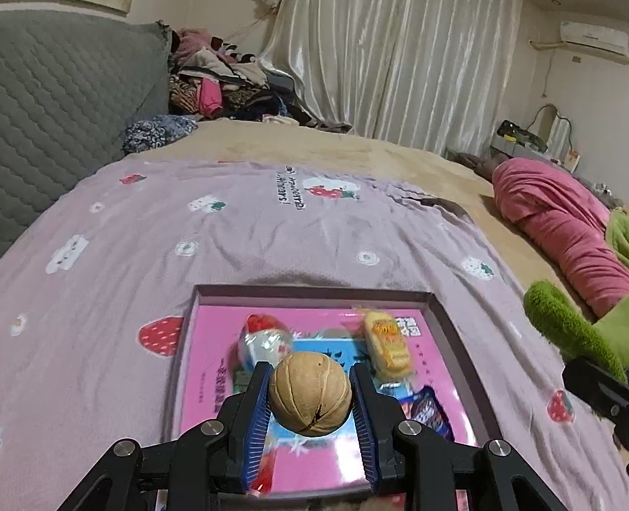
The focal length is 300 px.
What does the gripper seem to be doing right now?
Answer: Holding a walnut above a tray
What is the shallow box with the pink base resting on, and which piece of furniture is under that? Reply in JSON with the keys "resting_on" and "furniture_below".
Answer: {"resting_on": "light purple strawberry-print blanket", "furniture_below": "bed"}
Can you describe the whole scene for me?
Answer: A black gripper holds a walnut in front of a shallow, dark-rimmed tray with a pink base and a few packaged items in it. The tray sits on a bed covered with a light purple blanket printed with strawberries and little white shapes. Behind it are a grey quilted headboard, a pile of clothes, shiny pale curtains, a bundle of pink fabric and a wall-mounted air conditioner.
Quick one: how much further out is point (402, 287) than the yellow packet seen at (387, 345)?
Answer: 120 mm more distance.
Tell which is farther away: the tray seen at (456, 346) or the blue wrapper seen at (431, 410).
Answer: The tray lies farther out.
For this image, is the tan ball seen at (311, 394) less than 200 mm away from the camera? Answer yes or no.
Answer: yes
